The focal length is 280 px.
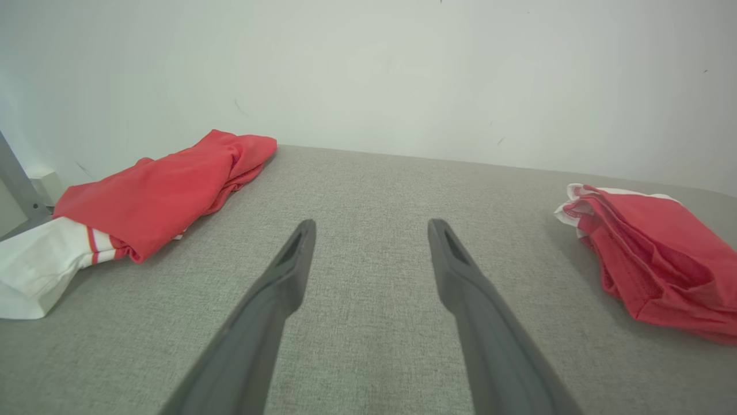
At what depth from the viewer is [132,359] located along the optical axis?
16.8 centimetres

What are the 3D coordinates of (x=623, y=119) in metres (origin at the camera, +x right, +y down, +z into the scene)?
(0.555, -0.222, 0.582)

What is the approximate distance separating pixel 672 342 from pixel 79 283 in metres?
0.468

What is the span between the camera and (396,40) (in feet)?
1.734

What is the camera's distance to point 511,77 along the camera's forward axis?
1.813ft

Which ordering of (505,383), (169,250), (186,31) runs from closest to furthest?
(505,383) → (169,250) → (186,31)

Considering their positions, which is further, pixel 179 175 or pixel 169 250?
pixel 179 175

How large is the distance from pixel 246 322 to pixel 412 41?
604 millimetres

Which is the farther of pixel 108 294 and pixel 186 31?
pixel 186 31

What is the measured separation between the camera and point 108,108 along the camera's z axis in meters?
0.600

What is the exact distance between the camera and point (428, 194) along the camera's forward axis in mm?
341

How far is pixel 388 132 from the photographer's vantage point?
2.030 ft

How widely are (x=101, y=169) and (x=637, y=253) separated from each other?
1031mm

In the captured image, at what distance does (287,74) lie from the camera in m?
0.564

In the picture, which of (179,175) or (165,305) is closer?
(165,305)

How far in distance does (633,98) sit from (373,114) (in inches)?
21.81

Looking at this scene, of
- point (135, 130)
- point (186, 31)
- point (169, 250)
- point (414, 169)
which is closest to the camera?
point (169, 250)

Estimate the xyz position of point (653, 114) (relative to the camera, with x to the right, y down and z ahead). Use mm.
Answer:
(620, -232, 573)

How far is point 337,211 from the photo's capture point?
0.297 metres

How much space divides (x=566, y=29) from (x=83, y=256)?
2.534 ft

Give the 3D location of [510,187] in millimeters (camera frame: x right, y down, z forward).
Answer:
(195, -46, 383)

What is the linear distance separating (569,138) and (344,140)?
0.505 m

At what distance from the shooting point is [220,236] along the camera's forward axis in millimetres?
255
